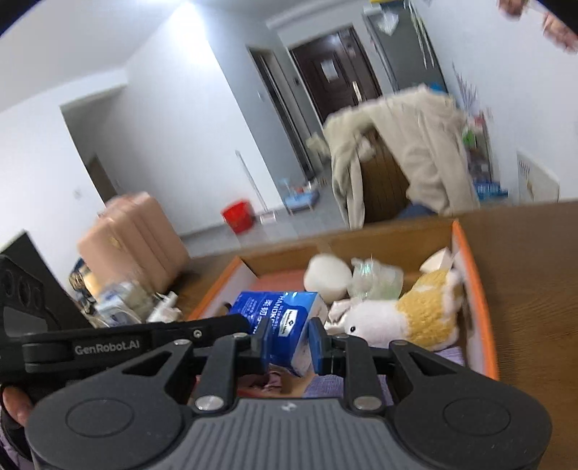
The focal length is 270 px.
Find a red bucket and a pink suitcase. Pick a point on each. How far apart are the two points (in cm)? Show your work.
Red bucket: pixel (239, 217), depth ≈ 288.1 cm
Pink suitcase: pixel (133, 242), depth ≈ 51.8 cm
Offset in the image plane ≈ 48.8 cm
Depth offset = 288.1 - 51.8 = 236.3 cm
Total distance = √(offset in the image plane² + depth offset²) = √(48.8² + 236.3²) = 241.3 cm
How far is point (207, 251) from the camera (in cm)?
296.5
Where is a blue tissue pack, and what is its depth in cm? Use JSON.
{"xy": [289, 310], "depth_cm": 16.3}
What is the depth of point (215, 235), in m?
3.29
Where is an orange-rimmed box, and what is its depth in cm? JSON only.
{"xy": [404, 245], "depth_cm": 32.0}
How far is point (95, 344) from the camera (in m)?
0.10
